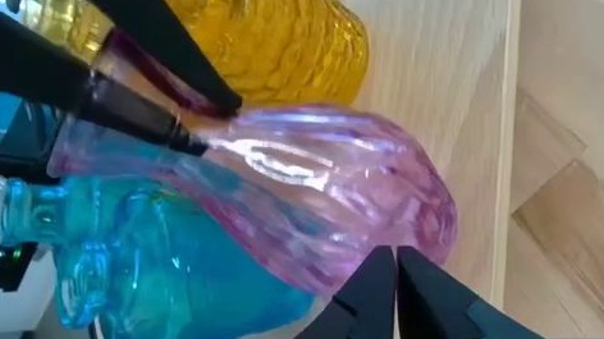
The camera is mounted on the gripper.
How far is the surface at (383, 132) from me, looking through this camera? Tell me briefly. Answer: Approximately 115 mm.
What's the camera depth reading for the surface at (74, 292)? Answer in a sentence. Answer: It's about 152 mm away.
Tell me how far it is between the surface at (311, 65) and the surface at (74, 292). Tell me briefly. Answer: roughly 122 mm
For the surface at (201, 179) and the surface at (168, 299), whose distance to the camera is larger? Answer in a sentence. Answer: I'd go with the surface at (168, 299).
